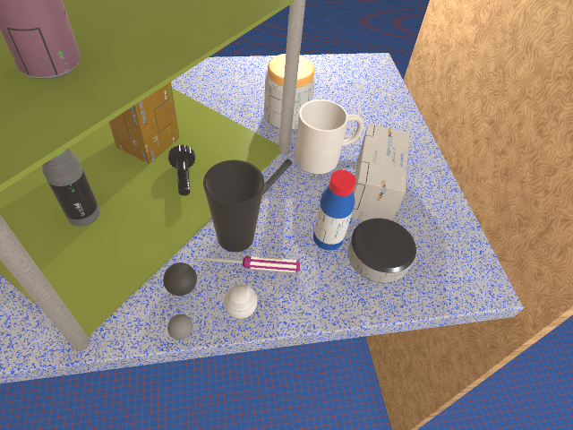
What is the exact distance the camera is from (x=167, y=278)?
0.511 meters

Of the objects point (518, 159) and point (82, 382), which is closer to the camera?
point (518, 159)

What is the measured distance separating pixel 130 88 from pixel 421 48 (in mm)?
692

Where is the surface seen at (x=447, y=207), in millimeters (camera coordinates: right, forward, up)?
(241, 656, 11)

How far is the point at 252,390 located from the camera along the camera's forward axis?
1274 mm

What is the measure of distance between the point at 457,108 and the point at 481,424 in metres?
0.964

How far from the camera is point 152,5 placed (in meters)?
0.471

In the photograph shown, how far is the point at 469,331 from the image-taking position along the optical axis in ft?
2.621

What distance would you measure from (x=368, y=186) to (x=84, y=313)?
0.380 m

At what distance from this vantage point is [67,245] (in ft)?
1.844

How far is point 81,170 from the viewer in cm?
52.8

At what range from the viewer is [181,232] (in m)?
0.587

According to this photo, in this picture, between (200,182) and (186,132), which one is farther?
(186,132)

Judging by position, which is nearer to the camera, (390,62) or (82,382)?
(390,62)

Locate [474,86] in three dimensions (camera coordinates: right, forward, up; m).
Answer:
(0.311, 0.722, 0.212)

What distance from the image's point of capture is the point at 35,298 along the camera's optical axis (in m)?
0.387

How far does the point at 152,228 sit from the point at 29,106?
10.01 inches
